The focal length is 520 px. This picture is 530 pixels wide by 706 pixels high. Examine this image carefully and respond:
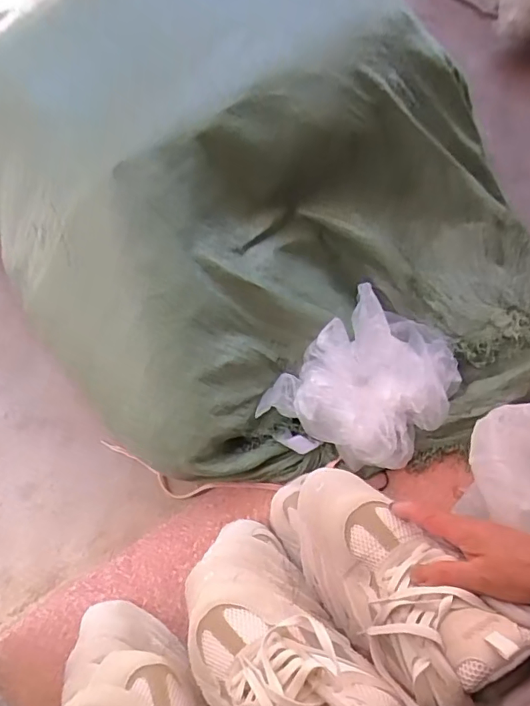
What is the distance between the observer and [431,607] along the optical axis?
33.3cm

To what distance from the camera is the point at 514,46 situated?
4.102ft

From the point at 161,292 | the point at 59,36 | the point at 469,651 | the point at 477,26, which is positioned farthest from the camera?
the point at 477,26

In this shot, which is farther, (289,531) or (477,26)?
(477,26)

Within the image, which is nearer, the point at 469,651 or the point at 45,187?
the point at 469,651

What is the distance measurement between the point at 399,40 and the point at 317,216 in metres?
0.224

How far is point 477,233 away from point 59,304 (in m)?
0.575

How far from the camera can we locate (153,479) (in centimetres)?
73.6

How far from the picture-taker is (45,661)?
23.22 inches

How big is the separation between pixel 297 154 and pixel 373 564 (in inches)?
20.81

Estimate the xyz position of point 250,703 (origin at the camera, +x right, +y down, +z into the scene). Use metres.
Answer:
(-0.011, 0.252, 0.325)

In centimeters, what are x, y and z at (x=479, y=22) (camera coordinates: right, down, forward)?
(51.8, -75.0, 143.2)

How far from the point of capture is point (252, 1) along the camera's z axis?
764 millimetres

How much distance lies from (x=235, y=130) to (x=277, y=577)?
0.514 meters

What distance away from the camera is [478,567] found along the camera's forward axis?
0.338m

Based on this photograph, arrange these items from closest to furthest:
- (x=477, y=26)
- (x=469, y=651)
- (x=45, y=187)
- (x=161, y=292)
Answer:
(x=469, y=651) → (x=161, y=292) → (x=45, y=187) → (x=477, y=26)

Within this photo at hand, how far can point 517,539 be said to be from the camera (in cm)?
34.6

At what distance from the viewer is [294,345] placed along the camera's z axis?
729mm

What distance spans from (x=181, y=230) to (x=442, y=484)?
0.475m

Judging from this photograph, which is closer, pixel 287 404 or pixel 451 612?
pixel 451 612

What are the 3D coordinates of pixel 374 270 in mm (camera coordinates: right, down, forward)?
(158, -104, 781)

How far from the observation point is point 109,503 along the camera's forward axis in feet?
2.353

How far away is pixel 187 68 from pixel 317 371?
0.377 metres
